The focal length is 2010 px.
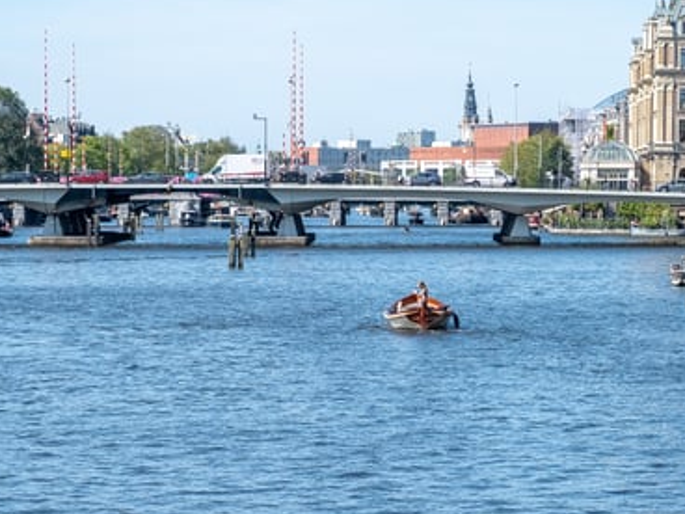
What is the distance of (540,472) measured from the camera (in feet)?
153

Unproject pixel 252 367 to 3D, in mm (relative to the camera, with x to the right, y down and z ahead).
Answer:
(-3251, 3989, 72316)

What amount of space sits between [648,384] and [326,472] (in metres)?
22.0

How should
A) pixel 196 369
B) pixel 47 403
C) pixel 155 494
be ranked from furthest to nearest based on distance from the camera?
pixel 196 369, pixel 47 403, pixel 155 494

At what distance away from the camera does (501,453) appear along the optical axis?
1954 inches

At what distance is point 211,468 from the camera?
47.1 m

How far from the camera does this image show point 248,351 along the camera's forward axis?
79441 mm

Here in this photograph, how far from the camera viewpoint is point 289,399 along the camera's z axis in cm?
6172

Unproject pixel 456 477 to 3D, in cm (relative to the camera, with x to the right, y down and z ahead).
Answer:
(260, 501, 4563)

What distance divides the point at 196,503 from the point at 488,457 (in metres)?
9.45

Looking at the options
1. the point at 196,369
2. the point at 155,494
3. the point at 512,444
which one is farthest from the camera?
the point at 196,369

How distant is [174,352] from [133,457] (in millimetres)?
30058

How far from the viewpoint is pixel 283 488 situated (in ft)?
145

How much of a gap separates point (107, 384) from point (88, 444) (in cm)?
1516

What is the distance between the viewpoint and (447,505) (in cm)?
4200

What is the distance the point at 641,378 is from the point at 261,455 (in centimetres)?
2202

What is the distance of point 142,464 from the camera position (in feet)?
157

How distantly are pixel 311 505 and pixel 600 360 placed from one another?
34.3 meters

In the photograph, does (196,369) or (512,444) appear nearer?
(512,444)

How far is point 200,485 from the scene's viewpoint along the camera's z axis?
146 ft

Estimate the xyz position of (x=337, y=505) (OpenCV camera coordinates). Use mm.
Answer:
(-97, 5198, 42005)

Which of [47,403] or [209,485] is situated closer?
[209,485]

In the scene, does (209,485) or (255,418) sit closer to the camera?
(209,485)
